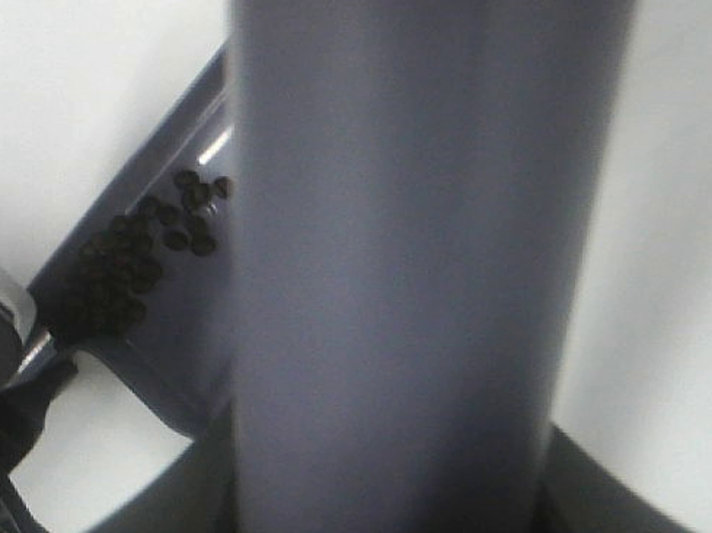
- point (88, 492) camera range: 34.3 cm
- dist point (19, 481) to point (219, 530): 32.0 cm
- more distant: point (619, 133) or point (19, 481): point (19, 481)
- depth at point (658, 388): 28.2 cm
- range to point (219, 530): 7.3 cm
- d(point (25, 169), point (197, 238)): 8.7 cm
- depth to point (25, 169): 32.7 cm
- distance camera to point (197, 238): 31.0 cm
